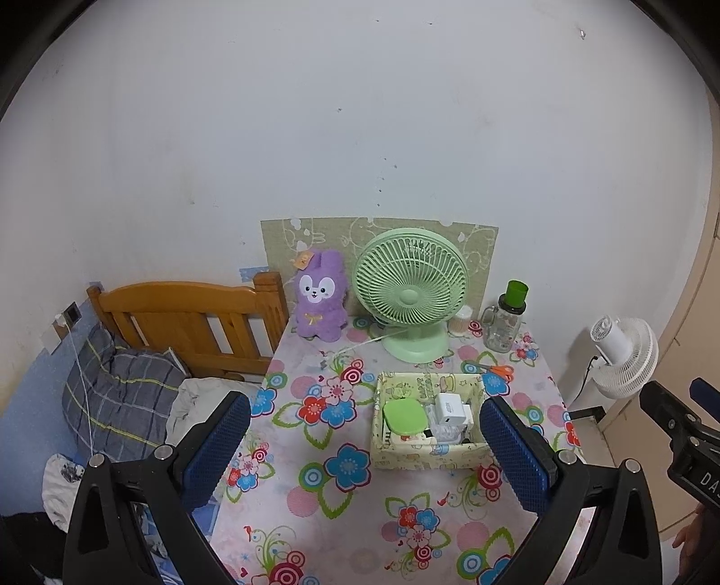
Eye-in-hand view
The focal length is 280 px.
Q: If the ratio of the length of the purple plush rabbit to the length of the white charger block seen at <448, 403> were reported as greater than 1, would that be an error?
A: no
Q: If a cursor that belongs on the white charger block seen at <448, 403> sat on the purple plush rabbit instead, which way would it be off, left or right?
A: left
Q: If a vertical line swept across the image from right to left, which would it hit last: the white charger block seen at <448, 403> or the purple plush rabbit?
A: the purple plush rabbit
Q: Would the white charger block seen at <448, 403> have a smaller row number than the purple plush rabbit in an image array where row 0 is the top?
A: no
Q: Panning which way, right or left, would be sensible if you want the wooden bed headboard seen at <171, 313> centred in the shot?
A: left
